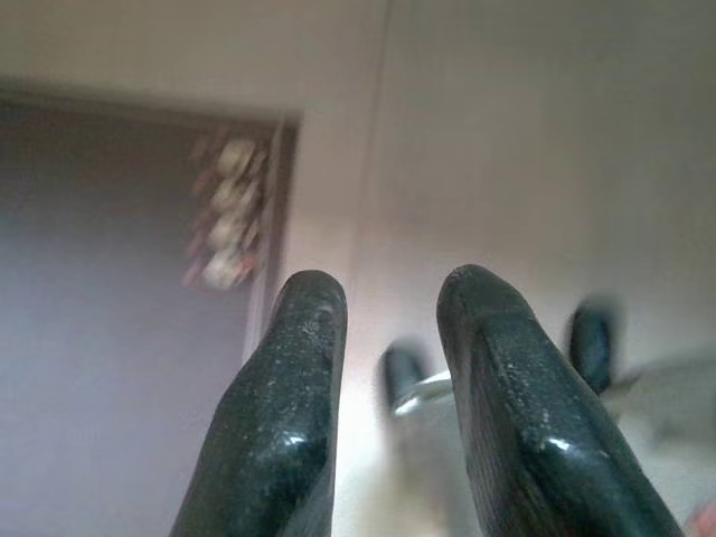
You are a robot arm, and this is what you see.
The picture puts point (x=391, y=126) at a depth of 0.64 metres.
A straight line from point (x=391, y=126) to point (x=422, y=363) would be 0.34 metres long.
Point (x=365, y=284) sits 0.63 metres from the camera.
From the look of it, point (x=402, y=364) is 0.61 metres from the camera.
